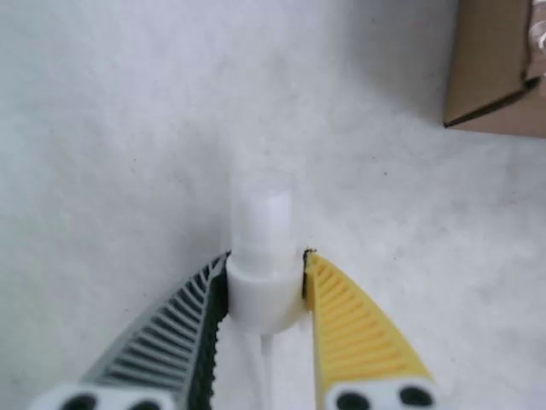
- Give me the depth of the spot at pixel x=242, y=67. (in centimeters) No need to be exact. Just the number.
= 15
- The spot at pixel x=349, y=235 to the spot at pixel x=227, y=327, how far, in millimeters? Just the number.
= 61
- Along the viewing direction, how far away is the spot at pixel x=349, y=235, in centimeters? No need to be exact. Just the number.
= 15
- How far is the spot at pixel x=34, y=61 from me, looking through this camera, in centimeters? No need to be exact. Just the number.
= 16
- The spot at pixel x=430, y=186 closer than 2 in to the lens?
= nope
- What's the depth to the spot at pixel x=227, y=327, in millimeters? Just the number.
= 154
